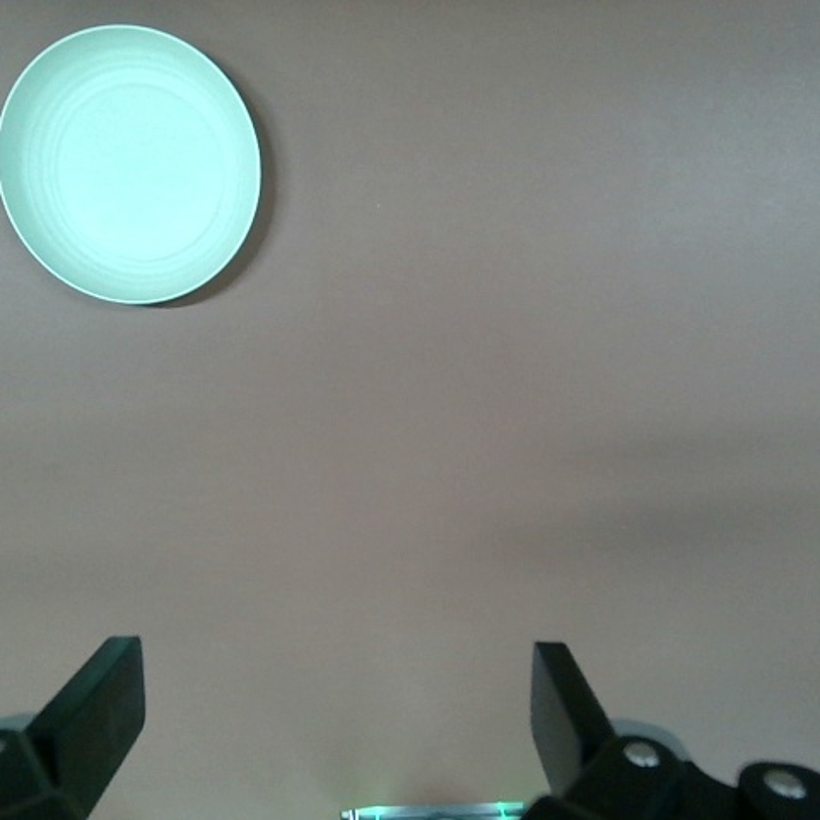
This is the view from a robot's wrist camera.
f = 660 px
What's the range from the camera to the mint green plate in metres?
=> The distance from the camera to the mint green plate is 0.577 metres.
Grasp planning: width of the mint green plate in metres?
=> In reality, the mint green plate is 0.223 metres wide.
